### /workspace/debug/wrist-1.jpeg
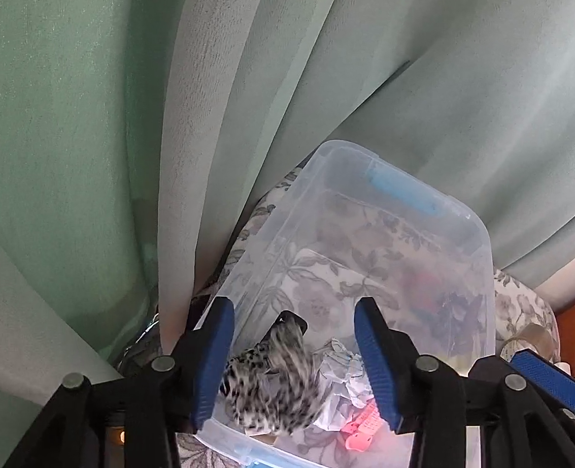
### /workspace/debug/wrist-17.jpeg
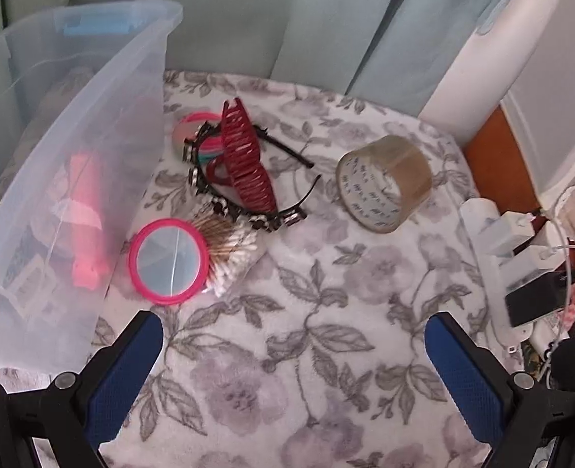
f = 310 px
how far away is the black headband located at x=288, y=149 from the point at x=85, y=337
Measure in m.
0.269
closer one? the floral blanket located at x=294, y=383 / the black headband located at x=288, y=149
floral blanket
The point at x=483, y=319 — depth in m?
0.267
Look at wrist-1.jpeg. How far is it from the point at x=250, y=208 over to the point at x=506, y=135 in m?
0.371
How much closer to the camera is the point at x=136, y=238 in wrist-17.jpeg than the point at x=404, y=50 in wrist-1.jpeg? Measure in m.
0.056
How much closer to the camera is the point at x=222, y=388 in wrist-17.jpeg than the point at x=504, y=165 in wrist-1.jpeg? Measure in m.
0.164
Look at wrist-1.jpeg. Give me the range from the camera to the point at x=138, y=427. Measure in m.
0.052
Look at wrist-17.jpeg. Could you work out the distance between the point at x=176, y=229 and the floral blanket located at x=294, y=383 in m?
0.160
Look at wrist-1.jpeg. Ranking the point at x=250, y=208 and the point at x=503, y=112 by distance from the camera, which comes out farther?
point at x=250, y=208
